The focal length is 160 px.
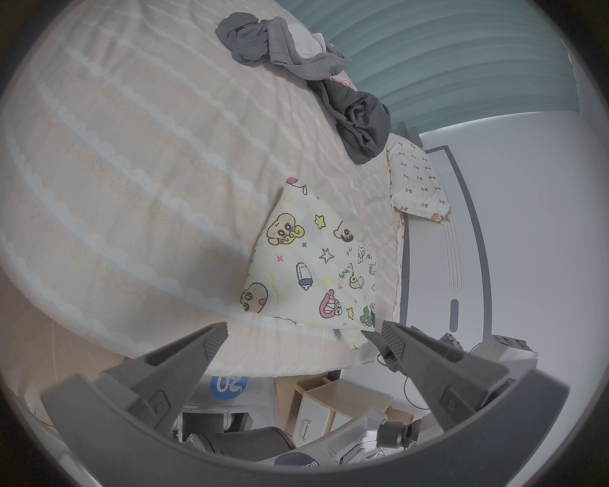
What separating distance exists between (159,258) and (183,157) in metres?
0.119

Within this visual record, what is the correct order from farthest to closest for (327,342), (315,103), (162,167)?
(315,103), (327,342), (162,167)

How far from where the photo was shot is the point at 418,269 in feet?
2.579

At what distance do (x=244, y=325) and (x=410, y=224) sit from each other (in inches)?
42.34

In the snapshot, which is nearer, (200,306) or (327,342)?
(200,306)

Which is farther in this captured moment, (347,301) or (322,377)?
(322,377)

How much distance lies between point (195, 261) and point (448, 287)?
97.7 cm

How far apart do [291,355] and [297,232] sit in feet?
0.659

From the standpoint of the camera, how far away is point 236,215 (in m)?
0.200

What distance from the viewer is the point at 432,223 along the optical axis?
0.824 m

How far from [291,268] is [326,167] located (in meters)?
0.272

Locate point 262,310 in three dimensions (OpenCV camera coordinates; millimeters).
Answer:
(-46, 74, 173)

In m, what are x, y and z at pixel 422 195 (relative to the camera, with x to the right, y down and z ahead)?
(0.643, -0.262, 0.757)

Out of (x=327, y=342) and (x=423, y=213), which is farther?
(x=423, y=213)

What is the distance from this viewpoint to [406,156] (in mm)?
868

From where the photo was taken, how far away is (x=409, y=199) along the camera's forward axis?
759mm

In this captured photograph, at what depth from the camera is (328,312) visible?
225mm

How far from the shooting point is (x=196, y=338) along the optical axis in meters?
0.062

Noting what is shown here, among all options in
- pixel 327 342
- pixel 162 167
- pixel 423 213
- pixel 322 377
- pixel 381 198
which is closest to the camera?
pixel 162 167

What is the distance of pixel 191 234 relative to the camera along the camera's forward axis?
0.520 ft

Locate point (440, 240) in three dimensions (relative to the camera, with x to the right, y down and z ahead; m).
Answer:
(0.765, -0.019, 0.757)

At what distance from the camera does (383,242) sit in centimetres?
59.3

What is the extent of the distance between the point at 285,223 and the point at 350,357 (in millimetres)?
385
